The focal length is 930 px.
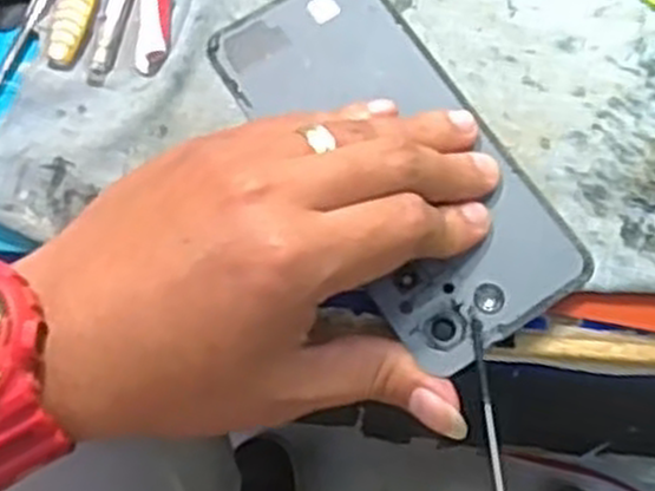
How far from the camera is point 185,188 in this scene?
11.33 inches

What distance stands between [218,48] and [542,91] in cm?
12.4

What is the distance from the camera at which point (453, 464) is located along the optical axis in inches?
41.58

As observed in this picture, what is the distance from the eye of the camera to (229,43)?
35.6 centimetres

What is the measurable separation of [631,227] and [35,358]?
19.6 cm

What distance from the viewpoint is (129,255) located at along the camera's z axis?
0.934 ft

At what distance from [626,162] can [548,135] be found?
29 mm

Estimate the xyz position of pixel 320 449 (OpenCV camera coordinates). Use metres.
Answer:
(-0.005, 0.230, 1.109)

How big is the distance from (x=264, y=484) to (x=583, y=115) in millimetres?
783

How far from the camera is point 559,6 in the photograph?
350 mm

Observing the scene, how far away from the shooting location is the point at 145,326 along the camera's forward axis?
27.5 centimetres

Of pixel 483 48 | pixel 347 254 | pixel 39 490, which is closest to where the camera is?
pixel 347 254

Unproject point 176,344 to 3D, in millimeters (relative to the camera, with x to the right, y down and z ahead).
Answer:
(-42, 27, 275)

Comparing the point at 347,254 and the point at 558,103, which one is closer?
the point at 347,254

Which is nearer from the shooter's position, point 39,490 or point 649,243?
point 649,243

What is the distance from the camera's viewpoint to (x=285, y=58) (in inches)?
13.94

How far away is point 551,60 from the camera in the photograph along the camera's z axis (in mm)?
341

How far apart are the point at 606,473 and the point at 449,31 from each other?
75.1 cm

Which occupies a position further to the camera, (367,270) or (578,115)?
(578,115)

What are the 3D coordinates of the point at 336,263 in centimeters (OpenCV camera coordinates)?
(0.3, 0.5, 27.5)

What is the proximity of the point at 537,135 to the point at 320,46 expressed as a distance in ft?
0.296

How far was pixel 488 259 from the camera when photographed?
0.320 metres

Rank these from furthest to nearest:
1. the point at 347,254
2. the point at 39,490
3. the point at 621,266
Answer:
the point at 39,490, the point at 621,266, the point at 347,254
